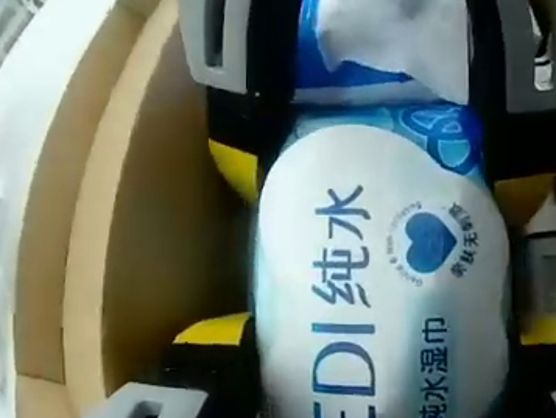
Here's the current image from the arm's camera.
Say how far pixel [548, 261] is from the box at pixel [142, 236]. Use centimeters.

approximately 13.9 centimeters

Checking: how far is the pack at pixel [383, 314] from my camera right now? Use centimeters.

approximately 8.3 centimeters

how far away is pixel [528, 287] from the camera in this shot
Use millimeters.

approximately 92 millimeters

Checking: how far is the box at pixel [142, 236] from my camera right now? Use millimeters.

approximately 93 millimeters

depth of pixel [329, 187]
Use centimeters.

approximately 9.9 centimeters

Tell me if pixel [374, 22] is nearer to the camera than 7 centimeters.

no

